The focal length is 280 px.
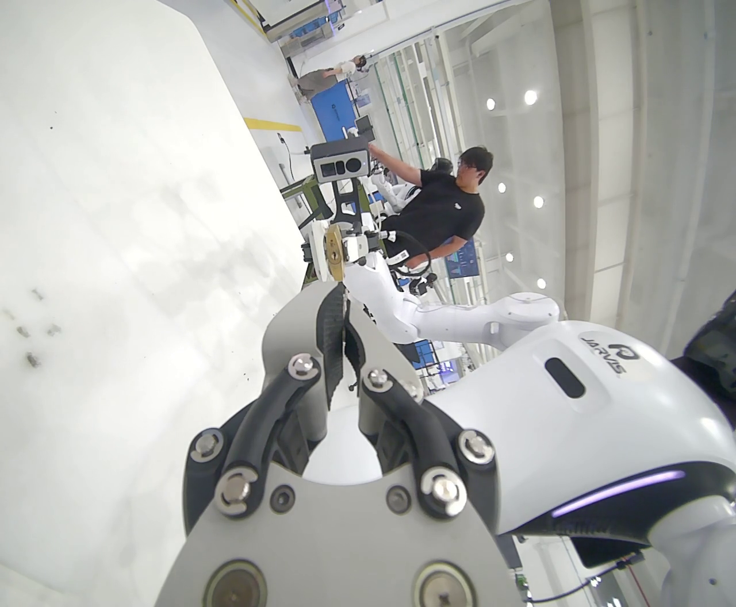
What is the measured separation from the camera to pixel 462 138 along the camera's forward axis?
4796 mm

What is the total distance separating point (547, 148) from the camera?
12.121 ft

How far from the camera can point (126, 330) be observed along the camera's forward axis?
232mm

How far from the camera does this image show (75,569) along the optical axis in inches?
5.50

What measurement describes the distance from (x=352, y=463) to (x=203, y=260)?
1.176 feet

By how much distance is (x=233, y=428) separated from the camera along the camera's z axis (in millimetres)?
78

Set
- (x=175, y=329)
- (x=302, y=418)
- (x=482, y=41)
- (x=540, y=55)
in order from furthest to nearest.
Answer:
(x=482, y=41) > (x=540, y=55) > (x=175, y=329) > (x=302, y=418)

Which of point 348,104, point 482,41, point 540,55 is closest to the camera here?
point 540,55

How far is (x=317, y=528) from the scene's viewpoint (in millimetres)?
54

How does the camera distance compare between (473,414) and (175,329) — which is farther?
(473,414)

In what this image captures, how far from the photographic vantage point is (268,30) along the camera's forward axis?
12.935 ft

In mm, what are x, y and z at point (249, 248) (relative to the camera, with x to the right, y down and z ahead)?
(-176, -106, 491)

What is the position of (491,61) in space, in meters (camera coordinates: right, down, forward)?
(2.183, -3.712, 3.900)

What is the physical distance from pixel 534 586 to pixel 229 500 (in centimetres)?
493.7

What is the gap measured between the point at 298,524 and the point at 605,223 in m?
4.66

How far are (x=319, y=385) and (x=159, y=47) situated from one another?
1.957 feet

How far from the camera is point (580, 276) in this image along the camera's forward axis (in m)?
4.01

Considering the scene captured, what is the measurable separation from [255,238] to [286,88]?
504.2 cm

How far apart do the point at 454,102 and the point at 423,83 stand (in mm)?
740

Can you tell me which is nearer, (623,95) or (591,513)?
(591,513)

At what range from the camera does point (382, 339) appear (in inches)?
4.23

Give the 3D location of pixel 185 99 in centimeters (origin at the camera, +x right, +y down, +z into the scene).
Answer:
(-26.5, -33.8, 42.6)

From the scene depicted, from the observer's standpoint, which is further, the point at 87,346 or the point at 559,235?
the point at 559,235
